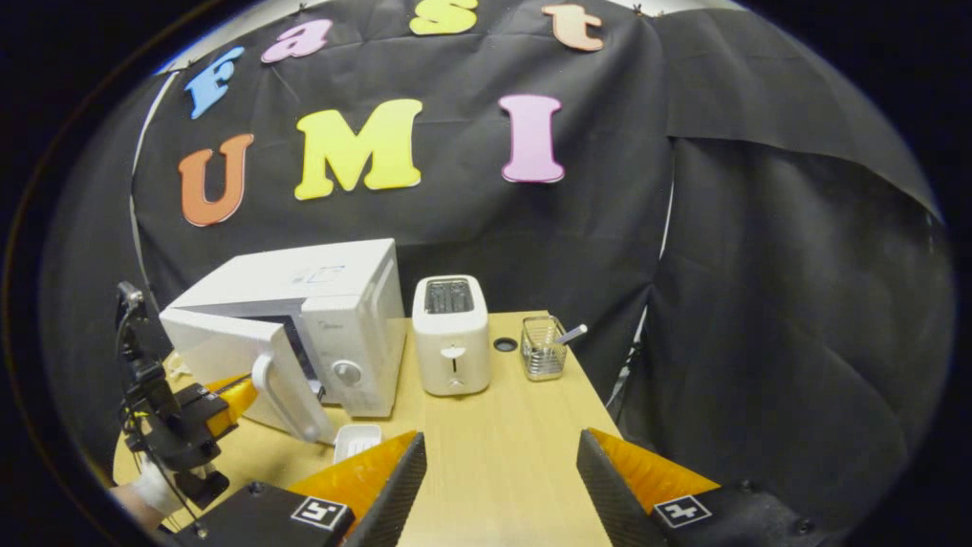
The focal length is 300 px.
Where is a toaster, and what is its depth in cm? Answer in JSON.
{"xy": [452, 336], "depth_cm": 46.7}
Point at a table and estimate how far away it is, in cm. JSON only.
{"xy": [495, 483], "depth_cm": 37.0}
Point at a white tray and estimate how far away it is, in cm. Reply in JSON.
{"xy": [356, 439], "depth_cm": 40.6}
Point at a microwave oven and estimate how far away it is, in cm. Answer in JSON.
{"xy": [325, 292], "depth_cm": 37.1}
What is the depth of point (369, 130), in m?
0.635
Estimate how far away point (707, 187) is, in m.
0.625
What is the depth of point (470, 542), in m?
0.280
